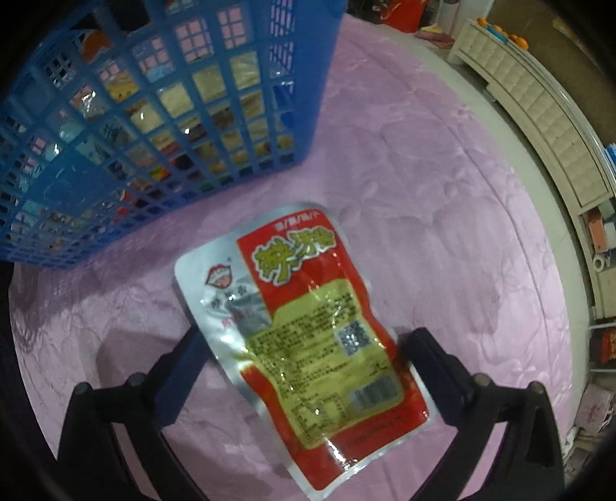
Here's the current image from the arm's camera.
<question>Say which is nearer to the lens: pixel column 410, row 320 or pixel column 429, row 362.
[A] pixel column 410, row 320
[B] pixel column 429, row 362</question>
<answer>B</answer>
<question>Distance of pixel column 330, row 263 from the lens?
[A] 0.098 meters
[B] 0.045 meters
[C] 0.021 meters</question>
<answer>A</answer>
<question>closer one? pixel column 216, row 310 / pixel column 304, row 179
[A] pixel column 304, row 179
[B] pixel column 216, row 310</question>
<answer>B</answer>
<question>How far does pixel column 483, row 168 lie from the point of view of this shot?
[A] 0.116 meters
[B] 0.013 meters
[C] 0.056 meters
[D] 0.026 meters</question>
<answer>A</answer>
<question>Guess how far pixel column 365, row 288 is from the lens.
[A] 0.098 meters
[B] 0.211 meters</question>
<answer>A</answer>
